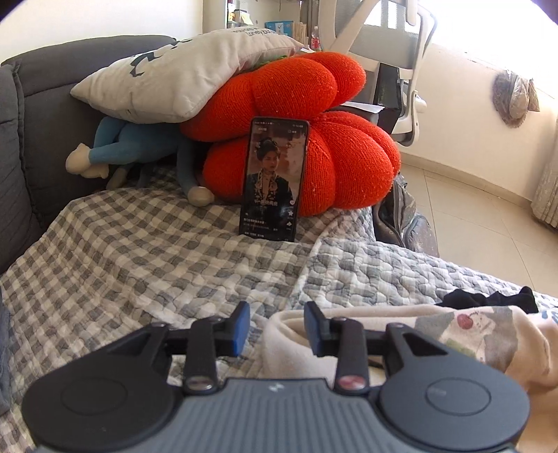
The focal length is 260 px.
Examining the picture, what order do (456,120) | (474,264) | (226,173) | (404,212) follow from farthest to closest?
1. (456,120)
2. (474,264)
3. (404,212)
4. (226,173)

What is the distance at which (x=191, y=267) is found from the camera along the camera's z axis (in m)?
0.302

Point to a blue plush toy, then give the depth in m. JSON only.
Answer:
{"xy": [132, 146], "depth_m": 0.407}

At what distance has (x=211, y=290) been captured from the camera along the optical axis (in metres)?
0.275

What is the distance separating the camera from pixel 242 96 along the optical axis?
33.2cm

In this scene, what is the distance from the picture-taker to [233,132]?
0.365m

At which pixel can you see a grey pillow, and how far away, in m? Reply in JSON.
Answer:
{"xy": [167, 79], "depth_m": 0.302}

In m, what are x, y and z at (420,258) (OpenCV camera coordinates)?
(0.195, 0.018, 0.314)

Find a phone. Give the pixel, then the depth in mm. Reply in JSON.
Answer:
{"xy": [273, 180], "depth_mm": 321}

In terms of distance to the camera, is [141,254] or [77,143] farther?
[77,143]

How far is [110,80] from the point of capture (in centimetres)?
34.6

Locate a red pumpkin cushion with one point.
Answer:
[314,121]

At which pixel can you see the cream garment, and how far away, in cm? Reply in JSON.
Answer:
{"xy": [471, 330], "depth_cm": 15.4}

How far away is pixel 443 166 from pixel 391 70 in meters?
1.420

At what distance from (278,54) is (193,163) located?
28.3 centimetres

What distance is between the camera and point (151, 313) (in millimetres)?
239

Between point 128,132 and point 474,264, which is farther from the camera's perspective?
point 474,264

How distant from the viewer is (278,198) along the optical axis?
32.5cm

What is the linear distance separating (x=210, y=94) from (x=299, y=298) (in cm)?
29.7

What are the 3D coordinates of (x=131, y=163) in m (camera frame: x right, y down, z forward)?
(-0.312, -0.177, 0.485)

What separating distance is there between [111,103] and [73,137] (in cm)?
13.2

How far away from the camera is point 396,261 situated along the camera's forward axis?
0.958 ft

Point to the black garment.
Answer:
(488, 300)
